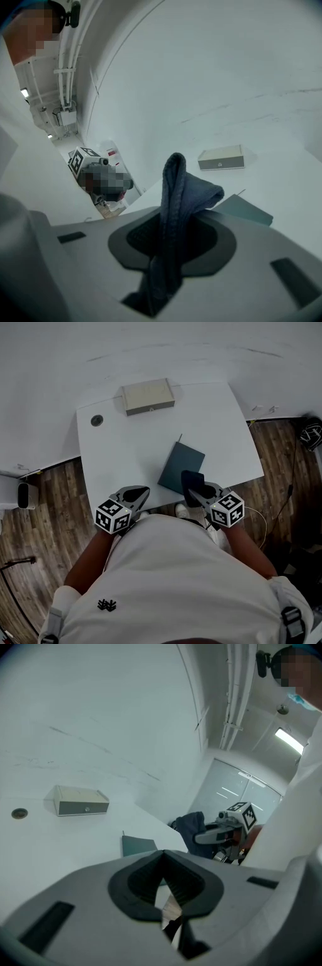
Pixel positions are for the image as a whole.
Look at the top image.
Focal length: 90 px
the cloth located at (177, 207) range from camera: 7.8 centimeters
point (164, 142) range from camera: 77.5 centimeters
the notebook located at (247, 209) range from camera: 17.3 centimeters
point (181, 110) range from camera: 56.1 centimeters
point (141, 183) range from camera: 140.0 centimeters
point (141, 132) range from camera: 91.0 centimeters
